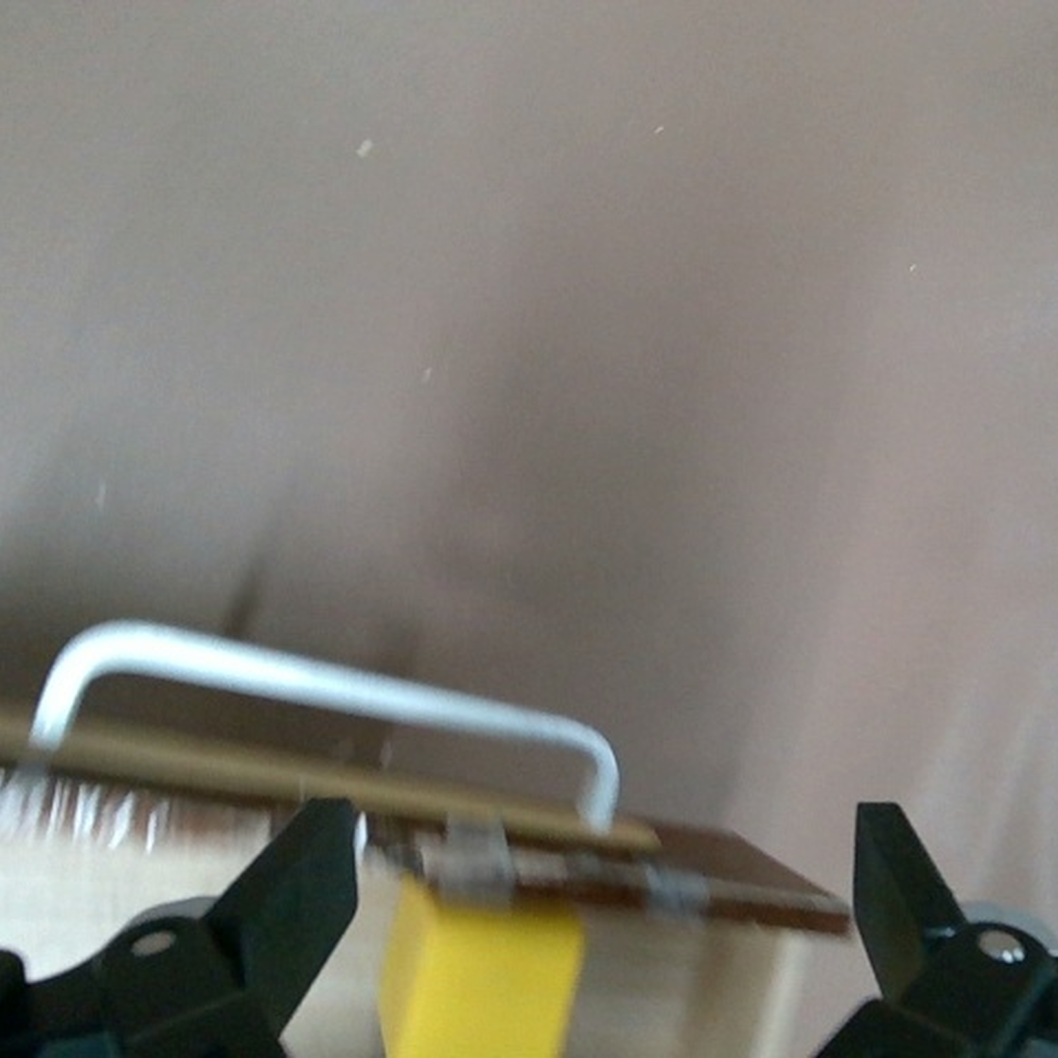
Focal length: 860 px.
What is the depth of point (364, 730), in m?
0.399
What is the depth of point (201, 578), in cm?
37.0
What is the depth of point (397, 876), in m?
0.279
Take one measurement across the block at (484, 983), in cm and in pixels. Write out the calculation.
Physical size ≈ 6.4 cm
Edge pixels: (383, 966), (574, 999)
Size in pixels = √((574 − 383)² + (999 − 966)²) = 194 px
